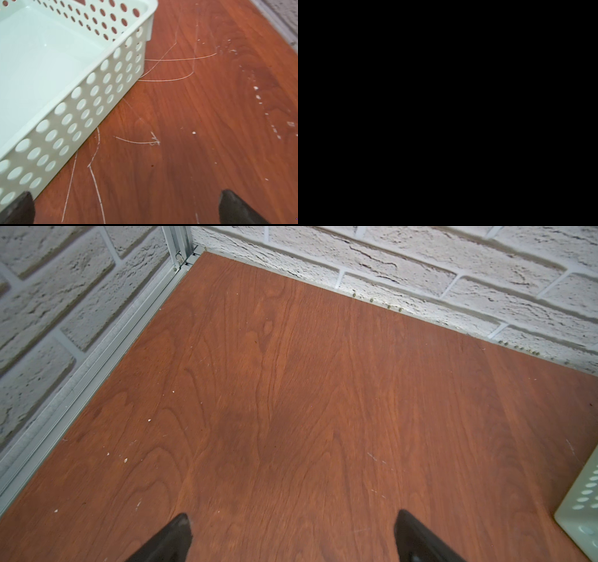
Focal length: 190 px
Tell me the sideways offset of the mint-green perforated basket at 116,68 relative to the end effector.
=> Left 0.6 inches.
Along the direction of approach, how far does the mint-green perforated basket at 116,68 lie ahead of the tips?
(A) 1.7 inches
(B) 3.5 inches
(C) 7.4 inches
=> B
